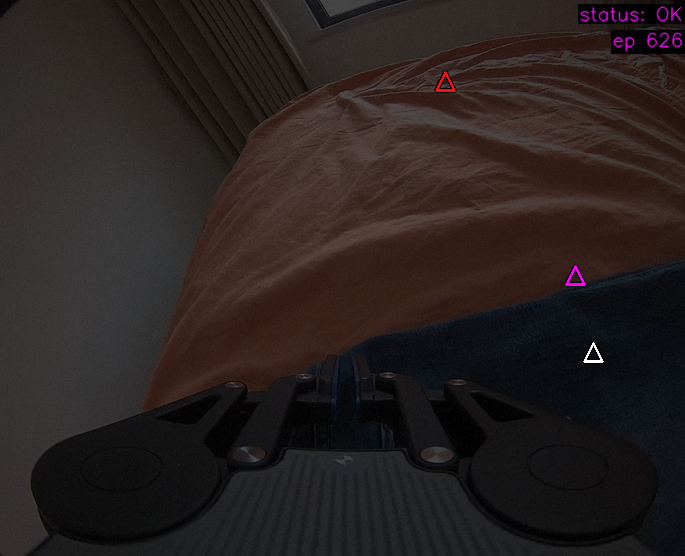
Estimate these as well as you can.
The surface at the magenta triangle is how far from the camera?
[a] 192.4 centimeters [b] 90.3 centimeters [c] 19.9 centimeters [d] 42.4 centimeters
c
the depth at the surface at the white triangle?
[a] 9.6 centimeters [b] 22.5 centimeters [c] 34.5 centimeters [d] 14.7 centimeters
d
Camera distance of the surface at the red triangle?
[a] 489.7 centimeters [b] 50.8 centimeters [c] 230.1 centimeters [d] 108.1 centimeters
b
